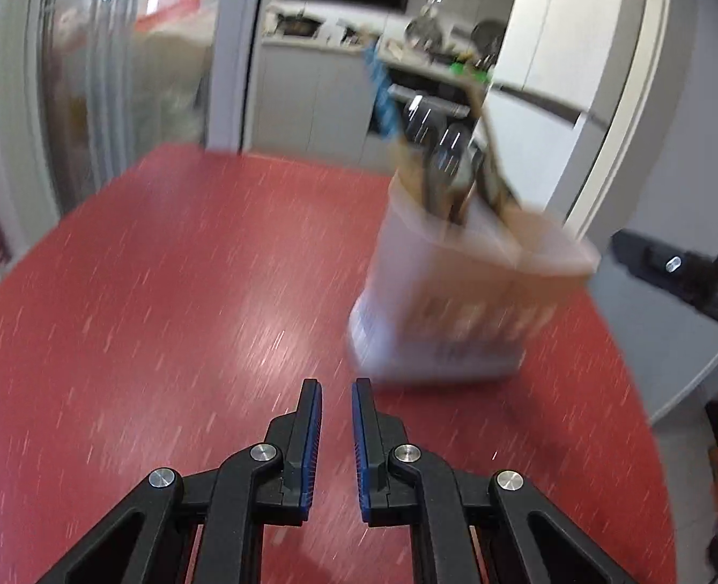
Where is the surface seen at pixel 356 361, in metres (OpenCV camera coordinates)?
(-0.001, 0.051, 0.239)

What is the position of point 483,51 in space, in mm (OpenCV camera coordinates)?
(893, -1665, 1734)

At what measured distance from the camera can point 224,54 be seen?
419 mm

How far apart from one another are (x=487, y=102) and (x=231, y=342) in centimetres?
142.7

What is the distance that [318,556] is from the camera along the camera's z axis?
0.143m

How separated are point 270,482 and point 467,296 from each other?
146 millimetres

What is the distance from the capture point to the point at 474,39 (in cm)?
170.0

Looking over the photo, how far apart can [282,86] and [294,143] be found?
388mm

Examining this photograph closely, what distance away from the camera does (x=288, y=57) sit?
5.126ft

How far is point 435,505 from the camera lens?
59 mm

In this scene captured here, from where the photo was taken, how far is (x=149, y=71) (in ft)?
1.619

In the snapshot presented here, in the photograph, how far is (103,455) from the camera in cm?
14.5

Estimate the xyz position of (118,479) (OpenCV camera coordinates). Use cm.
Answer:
(-14.7, 11.5, 13.9)

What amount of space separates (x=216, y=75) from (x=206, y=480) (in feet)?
1.988

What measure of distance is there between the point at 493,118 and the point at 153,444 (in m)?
1.346

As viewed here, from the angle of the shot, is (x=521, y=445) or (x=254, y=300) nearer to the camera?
(x=521, y=445)

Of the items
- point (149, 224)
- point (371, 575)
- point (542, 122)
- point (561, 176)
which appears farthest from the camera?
point (542, 122)

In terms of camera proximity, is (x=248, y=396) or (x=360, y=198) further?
(x=360, y=198)

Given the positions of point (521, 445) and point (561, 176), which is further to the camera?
point (561, 176)

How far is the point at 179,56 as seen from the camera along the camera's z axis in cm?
51.0

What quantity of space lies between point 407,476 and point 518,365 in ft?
0.749

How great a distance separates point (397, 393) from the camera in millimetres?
242

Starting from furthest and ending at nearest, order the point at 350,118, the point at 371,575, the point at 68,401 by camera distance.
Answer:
the point at 350,118
the point at 68,401
the point at 371,575
